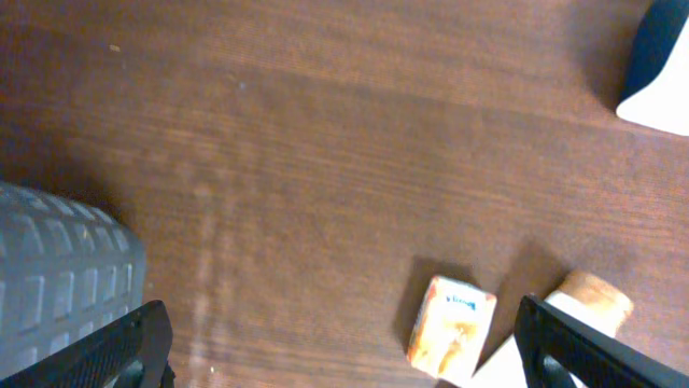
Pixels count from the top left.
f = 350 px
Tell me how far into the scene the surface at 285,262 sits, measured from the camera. 315 mm.
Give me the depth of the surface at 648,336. 314 mm.
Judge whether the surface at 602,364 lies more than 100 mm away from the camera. No.
